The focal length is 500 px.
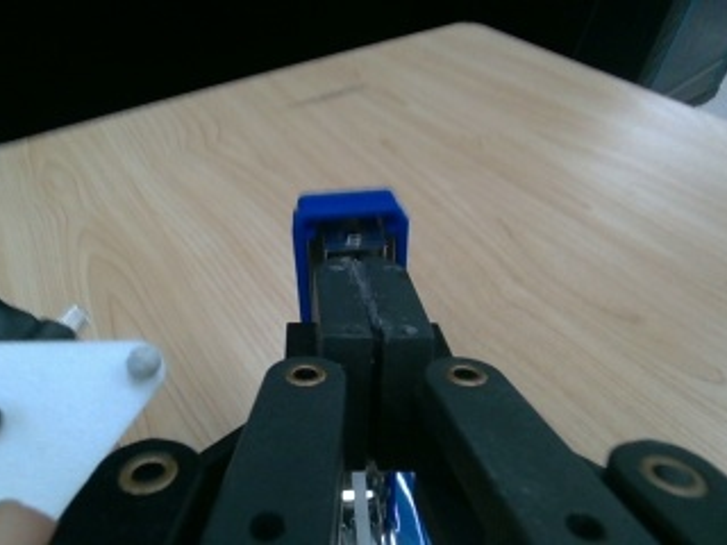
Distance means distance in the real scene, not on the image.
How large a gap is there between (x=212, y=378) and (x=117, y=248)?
118 mm

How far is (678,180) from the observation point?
14.16 inches

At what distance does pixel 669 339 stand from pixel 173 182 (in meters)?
0.309

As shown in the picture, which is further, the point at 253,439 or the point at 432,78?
the point at 432,78

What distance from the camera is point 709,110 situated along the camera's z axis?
190.6 cm

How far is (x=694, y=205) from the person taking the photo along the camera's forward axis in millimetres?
339

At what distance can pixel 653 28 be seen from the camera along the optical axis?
4.327 feet

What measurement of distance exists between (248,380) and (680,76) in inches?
71.56

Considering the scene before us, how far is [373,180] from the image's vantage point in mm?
346

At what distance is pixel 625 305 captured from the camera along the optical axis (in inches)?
10.73

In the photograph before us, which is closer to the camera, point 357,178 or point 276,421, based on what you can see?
point 276,421

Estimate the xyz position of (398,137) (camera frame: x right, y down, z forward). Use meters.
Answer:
(0.027, -0.105, 0.389)

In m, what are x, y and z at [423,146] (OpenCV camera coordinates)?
(0.045, -0.096, 0.381)

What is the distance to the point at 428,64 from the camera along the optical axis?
0.493m

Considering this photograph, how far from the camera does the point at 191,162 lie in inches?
14.00

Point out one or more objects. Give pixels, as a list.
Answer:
- raised blue lid (351, 203)

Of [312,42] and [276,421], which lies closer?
[276,421]

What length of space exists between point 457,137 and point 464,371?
13.60 inches
